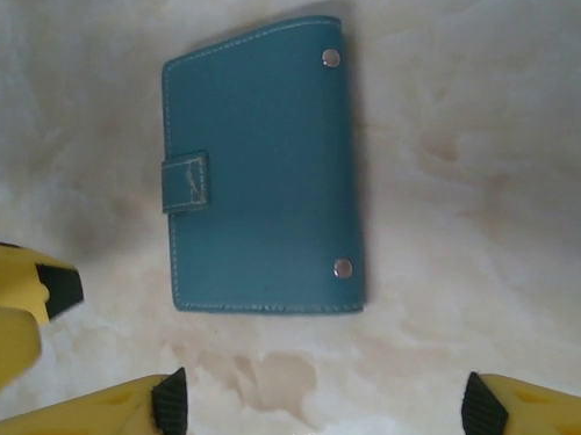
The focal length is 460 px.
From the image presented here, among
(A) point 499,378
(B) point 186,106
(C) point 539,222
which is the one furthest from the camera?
(B) point 186,106

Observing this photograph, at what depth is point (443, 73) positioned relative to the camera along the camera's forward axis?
0.15 m

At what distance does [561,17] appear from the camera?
130 mm

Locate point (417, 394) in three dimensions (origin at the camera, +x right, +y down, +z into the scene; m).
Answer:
(0.043, 0.060, 0.150)

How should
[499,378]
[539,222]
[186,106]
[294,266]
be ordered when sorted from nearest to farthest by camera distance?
[499,378] < [539,222] < [294,266] < [186,106]

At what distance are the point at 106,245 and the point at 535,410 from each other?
21.6 centimetres

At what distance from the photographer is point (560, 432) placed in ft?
0.22

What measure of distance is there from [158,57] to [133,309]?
0.12 m

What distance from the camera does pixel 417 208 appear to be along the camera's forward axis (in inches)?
5.98

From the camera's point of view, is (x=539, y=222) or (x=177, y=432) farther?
(x=539, y=222)

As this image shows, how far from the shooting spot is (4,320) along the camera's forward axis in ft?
0.41

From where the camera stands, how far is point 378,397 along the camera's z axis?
157 millimetres

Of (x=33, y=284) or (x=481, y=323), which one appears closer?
(x=481, y=323)

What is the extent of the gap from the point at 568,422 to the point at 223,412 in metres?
0.15

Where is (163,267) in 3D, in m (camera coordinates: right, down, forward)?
(-0.059, 0.023, 0.217)

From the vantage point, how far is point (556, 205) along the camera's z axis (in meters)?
0.13

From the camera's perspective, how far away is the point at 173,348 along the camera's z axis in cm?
21.2

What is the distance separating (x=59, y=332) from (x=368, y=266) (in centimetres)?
19.0

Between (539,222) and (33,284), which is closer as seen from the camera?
(539,222)

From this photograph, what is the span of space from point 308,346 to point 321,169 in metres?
0.07

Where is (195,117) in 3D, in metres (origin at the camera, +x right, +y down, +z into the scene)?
(-0.037, -0.039, 0.183)

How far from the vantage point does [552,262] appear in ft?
0.42

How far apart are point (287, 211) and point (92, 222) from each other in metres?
0.14
